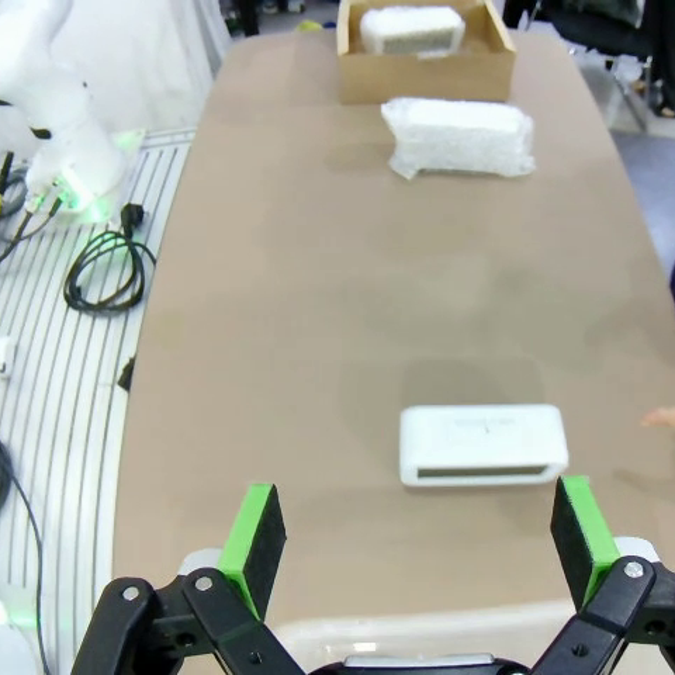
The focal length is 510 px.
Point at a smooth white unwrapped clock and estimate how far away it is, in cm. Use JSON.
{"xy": [483, 443], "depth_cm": 38.9}
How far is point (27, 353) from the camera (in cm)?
63.9
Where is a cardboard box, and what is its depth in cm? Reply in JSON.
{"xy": [423, 78], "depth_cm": 64.1}
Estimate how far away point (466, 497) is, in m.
0.44
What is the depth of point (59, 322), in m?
0.66
